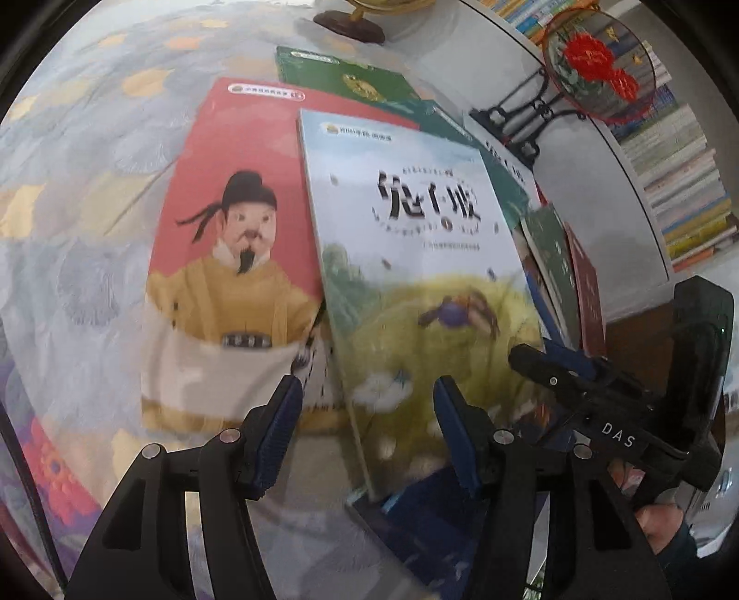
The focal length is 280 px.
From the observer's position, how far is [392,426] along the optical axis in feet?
0.394

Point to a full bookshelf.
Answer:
[683,184]

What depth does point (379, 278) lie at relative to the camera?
0.133 metres

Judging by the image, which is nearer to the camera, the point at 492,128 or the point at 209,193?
the point at 209,193

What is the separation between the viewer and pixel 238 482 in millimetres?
60

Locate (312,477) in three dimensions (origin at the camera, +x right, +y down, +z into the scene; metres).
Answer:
(-0.025, 0.080, 0.114)

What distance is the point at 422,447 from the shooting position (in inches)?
4.82

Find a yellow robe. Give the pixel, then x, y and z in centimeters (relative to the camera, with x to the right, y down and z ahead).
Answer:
(245,303), at (-5.3, -0.1, 11.6)

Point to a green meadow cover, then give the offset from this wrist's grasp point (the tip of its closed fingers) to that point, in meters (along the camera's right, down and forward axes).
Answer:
[415,258], offset (0.026, -0.060, 0.014)

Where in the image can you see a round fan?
[587, 60]

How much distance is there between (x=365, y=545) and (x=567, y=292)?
0.328m

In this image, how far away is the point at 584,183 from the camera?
35.3cm

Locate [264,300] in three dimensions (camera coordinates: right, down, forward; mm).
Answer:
(-45, -3, 120)

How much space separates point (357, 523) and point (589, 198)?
56.4 centimetres

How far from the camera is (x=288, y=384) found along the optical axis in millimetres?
101

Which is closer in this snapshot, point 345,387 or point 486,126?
point 345,387

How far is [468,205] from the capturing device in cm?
17.7

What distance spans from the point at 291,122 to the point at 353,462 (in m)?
0.195

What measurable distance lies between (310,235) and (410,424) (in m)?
0.102

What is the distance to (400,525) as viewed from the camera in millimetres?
113

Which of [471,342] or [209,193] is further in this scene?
[471,342]

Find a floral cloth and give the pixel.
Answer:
[93, 161]
